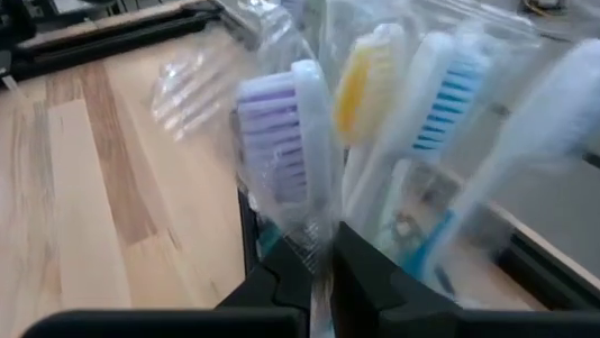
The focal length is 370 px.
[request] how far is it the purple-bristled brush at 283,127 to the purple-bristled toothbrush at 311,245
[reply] 29 mm
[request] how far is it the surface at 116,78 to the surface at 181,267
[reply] 337 mm
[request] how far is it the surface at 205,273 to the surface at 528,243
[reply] 223 mm
